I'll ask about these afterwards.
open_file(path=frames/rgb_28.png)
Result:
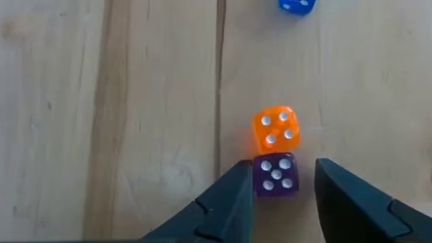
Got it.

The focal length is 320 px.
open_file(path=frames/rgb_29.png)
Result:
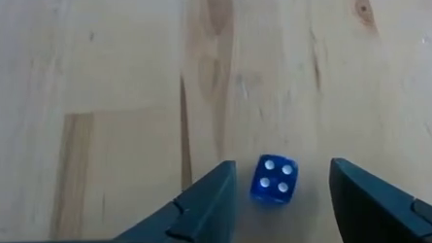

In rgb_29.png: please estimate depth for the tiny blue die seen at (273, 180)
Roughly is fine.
around 10 centimeters
